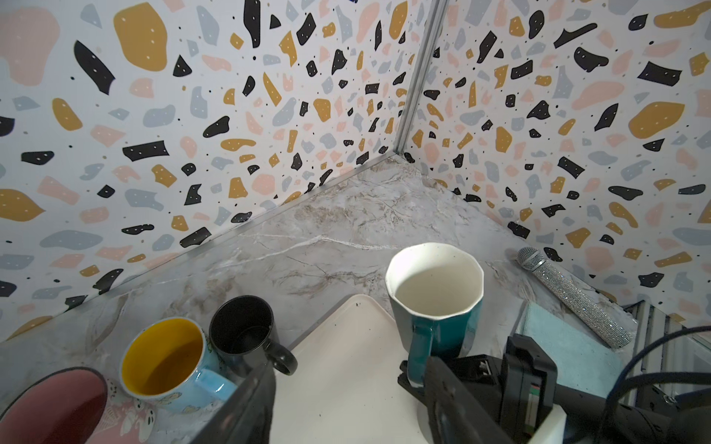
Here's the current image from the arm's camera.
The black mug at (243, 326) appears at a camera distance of 40 cm.
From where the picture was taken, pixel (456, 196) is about 73 cm away.
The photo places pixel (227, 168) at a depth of 49 cm.
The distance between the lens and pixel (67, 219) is 35 cm.
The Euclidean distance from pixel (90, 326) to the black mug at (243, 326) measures 25 cm.
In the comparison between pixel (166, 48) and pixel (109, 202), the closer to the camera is pixel (166, 48).
